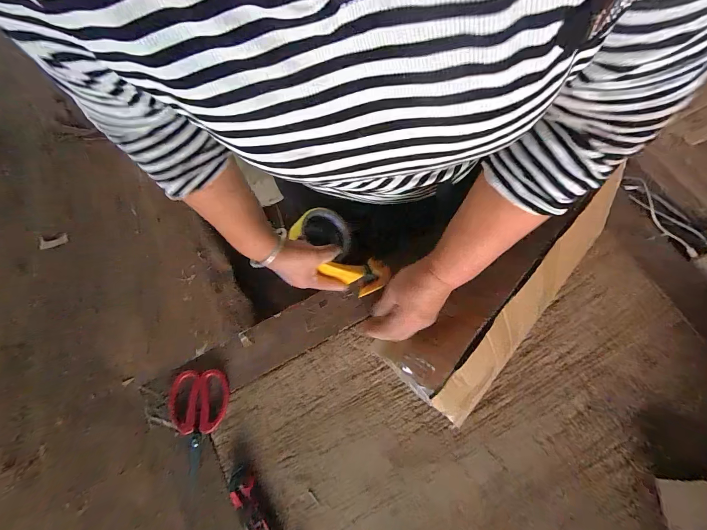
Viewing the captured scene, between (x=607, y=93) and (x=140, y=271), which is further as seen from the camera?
(x=140, y=271)

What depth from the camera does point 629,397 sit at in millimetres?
521

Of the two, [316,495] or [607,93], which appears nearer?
[607,93]

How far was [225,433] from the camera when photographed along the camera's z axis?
0.513 metres

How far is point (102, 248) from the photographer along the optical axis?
103.9 cm

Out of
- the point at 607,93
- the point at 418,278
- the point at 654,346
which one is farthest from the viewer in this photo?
the point at 654,346

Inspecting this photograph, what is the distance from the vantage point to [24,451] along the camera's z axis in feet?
2.833

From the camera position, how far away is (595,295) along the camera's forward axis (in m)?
0.566

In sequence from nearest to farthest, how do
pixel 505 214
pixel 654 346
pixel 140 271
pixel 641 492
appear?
pixel 505 214 → pixel 641 492 → pixel 654 346 → pixel 140 271

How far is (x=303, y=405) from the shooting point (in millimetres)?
530

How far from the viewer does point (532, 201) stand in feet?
0.935

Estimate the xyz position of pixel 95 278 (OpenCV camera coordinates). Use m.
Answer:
(-0.816, 0.042, 0.982)

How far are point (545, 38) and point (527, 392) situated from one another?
0.537 m

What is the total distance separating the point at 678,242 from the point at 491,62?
706 mm

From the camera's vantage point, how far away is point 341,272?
0.485 metres

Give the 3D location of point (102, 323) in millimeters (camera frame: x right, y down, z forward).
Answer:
(-837, 195, 1036)

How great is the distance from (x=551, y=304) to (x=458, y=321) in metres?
0.286

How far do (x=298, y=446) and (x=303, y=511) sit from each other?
0.292ft

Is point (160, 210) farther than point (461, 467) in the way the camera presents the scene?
Yes

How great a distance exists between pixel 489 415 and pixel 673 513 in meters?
0.273

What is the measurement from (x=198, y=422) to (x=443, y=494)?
1.344 ft

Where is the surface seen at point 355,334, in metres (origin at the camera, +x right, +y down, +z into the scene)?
(0.004, 0.126, 0.562)

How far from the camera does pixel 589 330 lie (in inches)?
21.77
